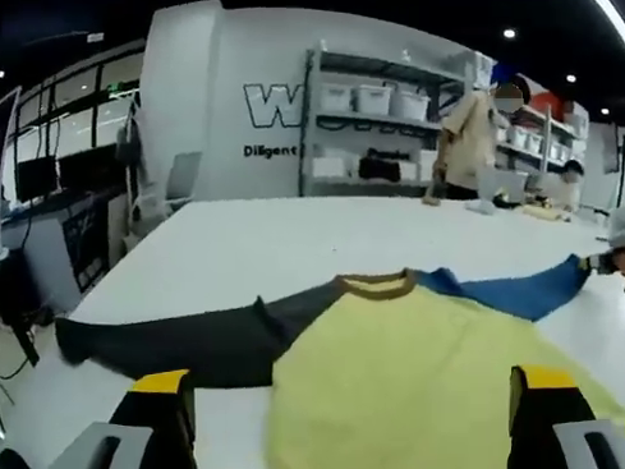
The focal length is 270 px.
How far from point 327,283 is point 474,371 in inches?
9.73

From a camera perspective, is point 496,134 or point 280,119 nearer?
point 496,134

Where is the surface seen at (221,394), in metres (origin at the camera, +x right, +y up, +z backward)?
(-0.091, -0.145, -0.213)

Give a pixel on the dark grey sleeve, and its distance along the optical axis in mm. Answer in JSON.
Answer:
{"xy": [182, 341], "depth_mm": 274}

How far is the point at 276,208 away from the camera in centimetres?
90.6

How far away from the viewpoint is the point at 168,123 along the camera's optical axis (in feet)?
6.698

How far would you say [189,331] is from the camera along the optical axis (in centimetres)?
29.4

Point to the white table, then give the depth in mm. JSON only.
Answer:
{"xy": [234, 247], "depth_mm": 570}

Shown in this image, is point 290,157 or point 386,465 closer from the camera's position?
point 386,465

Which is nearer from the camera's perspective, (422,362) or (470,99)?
(422,362)

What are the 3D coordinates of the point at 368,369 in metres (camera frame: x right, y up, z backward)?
(0.052, -0.133, -0.238)

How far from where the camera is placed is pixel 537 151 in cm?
242.4

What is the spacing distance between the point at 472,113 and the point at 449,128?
0.195m

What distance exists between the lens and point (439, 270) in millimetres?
406

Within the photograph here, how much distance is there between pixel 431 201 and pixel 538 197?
98.5cm

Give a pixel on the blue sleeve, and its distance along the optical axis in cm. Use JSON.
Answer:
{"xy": [514, 292], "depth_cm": 36.4}

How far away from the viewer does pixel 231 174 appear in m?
2.547

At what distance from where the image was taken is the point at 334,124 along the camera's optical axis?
256.8cm

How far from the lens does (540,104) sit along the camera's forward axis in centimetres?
284.0

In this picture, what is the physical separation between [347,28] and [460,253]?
2795 mm

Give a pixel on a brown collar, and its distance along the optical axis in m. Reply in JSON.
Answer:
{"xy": [377, 283], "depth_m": 0.402}
